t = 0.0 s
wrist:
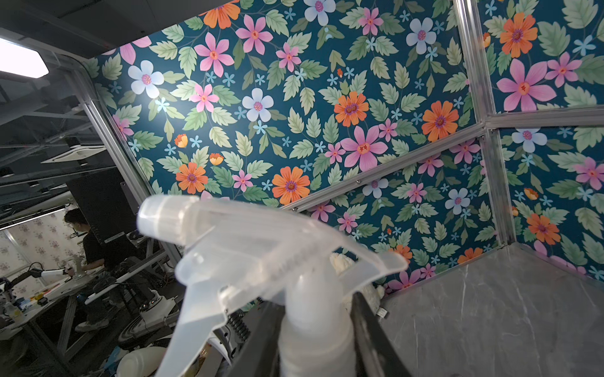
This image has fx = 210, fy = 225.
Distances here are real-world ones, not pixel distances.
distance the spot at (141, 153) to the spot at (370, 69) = 700 mm.
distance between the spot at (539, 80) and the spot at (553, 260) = 470 mm.
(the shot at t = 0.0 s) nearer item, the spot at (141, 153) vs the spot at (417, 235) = The spot at (141, 153).
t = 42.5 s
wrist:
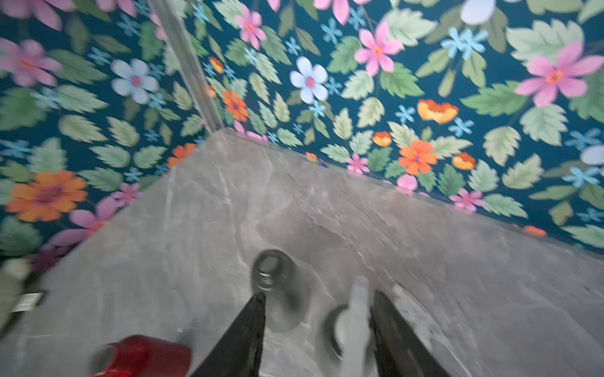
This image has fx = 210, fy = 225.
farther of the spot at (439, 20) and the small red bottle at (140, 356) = The spot at (439, 20).
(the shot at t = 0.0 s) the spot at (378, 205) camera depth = 699 mm.
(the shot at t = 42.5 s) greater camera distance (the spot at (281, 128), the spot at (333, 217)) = The spot at (281, 128).
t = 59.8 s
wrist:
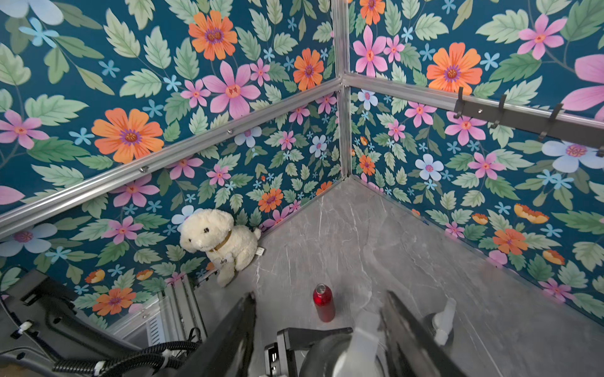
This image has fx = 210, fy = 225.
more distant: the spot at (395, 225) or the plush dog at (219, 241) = The spot at (395, 225).
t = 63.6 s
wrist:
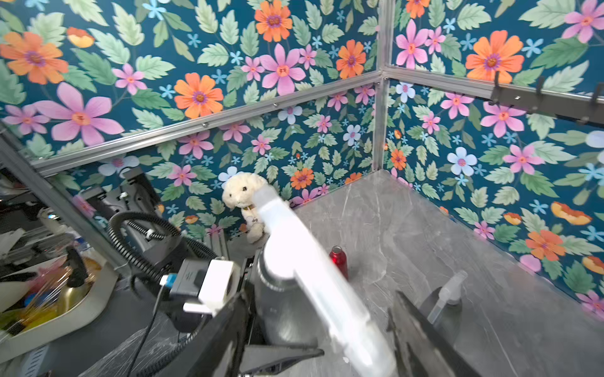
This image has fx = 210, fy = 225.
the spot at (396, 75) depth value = 736 mm.
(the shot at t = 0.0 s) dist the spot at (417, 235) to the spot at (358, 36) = 615 mm.
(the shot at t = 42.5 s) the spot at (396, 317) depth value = 76 mm.
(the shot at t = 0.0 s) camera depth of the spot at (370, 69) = 618 mm.
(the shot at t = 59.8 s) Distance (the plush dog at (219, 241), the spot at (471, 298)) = 700 mm.
